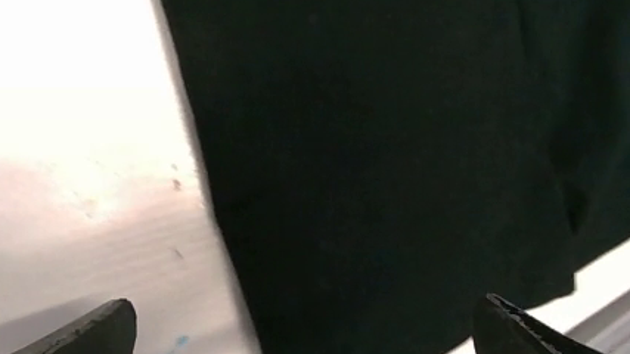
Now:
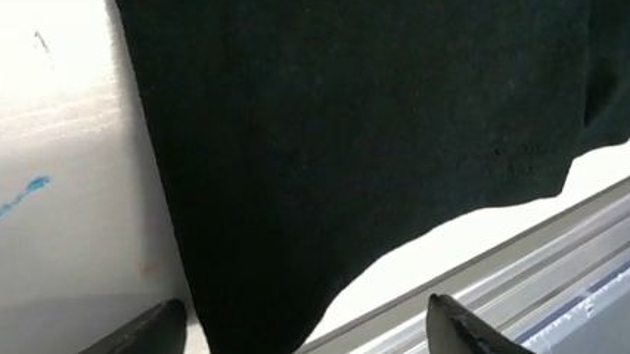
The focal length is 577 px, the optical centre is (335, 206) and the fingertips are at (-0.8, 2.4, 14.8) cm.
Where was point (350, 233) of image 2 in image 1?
[396, 350]
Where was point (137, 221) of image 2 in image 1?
out of view
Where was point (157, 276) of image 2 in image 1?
out of view
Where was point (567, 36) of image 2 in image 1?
[536, 173]
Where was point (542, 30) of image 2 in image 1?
[515, 173]
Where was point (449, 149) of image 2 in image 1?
[466, 273]
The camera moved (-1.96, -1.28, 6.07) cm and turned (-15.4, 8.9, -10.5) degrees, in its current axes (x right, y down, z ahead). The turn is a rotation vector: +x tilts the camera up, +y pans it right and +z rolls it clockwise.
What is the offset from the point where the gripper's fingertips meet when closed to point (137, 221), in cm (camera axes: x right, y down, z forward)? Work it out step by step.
Same point in image 1: out of view, so can't triangulate
Depth: about 13.0 cm
Right of the camera = (x - centre x) * depth / focal length = (137 - 335) * 13.0 / 577 = -4.5 cm
Down from the camera = (y - centre y) * depth / focal length = (221 - 206) * 13.0 / 577 = 0.3 cm
From the fingertips = (right, down, depth) - fingertips = (-4.5, 0.3, 13.0) - (-0.8, 2.4, 14.8) = (-3.7, -2.1, -1.8) cm
Would closing now pinch that exact spot? no
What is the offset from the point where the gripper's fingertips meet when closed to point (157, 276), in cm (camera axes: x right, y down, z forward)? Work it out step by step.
Same point in image 1: out of view, so can't triangulate
Depth: about 14.0 cm
Right of the camera = (x - centre x) * depth / focal length = (157 - 335) * 14.0 / 577 = -4.3 cm
Down from the camera = (y - centre y) * depth / focal length = (276 - 206) * 14.0 / 577 = 1.7 cm
From the fingertips = (right, down, depth) - fingertips = (-4.3, 1.7, 14.0) - (-0.8, 2.4, 14.8) = (-3.5, -0.7, -0.8) cm
Would closing now pinch that exact spot? maybe
